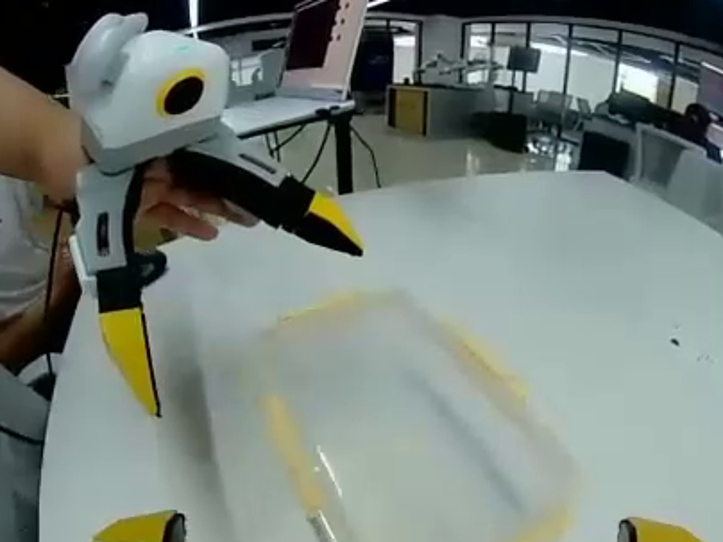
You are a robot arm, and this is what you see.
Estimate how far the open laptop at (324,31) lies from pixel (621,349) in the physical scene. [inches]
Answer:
27.5 in.
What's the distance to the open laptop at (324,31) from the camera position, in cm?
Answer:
61.4 cm.
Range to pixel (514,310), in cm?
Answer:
34.1 cm.
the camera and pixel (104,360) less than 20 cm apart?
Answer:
No.
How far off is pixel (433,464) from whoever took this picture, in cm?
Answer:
20.8 cm.
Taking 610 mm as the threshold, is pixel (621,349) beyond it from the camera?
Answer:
No.
